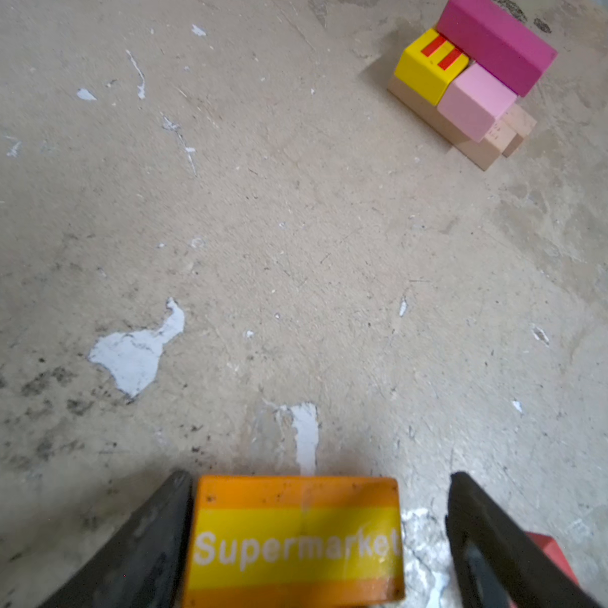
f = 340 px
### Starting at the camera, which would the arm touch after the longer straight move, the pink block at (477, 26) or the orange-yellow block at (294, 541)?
The pink block.

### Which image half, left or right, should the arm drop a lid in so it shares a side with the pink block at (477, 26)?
Right.

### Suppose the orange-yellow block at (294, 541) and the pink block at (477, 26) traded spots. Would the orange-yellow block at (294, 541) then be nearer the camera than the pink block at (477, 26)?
No.

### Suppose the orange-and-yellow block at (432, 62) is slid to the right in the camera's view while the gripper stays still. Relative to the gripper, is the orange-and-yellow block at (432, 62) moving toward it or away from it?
Away from it.

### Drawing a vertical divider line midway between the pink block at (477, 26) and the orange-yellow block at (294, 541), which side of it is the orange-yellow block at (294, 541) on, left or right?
Left.

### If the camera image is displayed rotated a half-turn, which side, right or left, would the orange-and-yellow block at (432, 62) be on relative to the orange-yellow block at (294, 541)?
Left.

